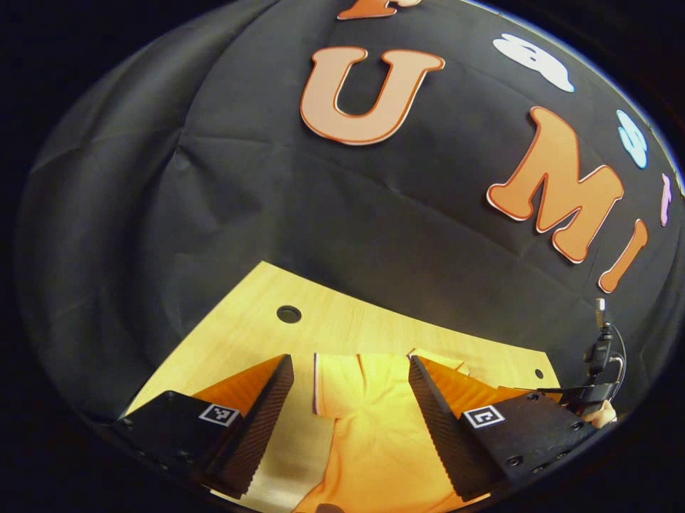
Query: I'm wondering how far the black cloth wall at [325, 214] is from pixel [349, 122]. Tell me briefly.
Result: Straight line: 23.8 centimetres.
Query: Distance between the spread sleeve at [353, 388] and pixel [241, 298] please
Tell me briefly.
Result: ~32.1 centimetres
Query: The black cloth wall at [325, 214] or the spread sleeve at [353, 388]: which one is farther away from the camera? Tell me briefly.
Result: I think the black cloth wall.
